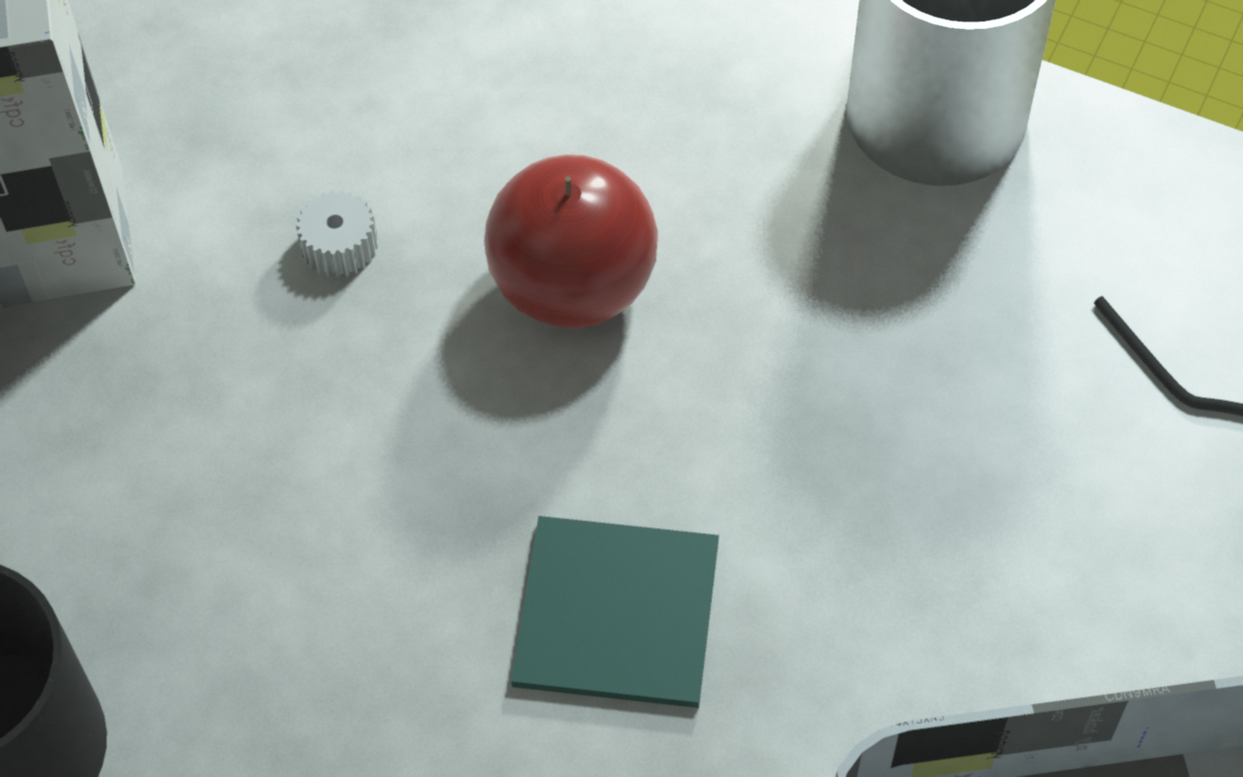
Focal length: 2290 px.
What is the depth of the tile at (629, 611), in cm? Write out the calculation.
Real size ≈ 7.4 cm
Edges: (525, 600), (709, 621)
Size in the image = √((709 − 525)² + (621 − 600)²) = 185 px
Depth = focal length × real size / size in the image = 2290 × 7.4 / 185 = 91.6 cm
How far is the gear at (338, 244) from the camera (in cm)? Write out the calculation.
Real size ≈ 3.7 cm
Edges: (329, 193), (344, 274)
Size in the image = √((344 − 329)² + (274 − 193)²) = 82 px
Depth = focal length × real size / size in the image = 2290 × 3.7 / 82 = 103.3 cm
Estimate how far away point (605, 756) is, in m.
0.891
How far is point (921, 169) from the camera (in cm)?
102.6
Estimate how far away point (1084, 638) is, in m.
0.915
